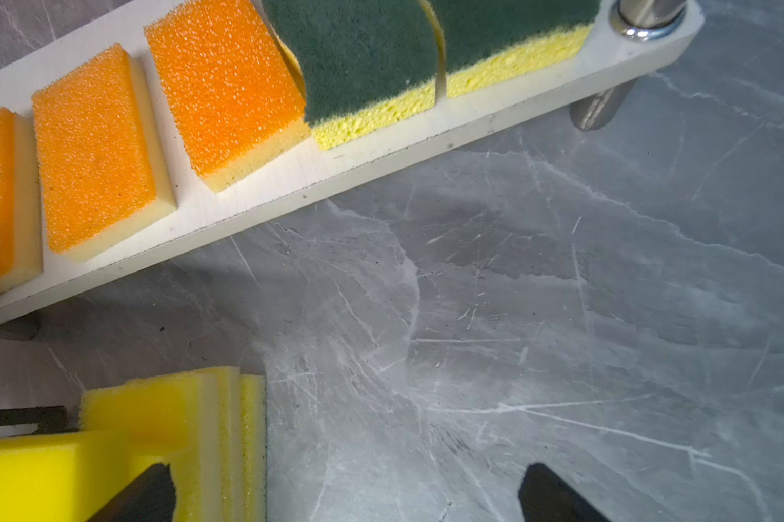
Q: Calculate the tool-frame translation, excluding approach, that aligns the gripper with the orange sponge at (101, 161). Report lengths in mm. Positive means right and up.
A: (-147, 60)
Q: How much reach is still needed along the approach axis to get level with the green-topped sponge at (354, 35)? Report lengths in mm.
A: 145
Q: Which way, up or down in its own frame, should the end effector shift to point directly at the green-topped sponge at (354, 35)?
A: up
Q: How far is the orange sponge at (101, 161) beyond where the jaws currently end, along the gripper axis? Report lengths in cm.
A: 14.5
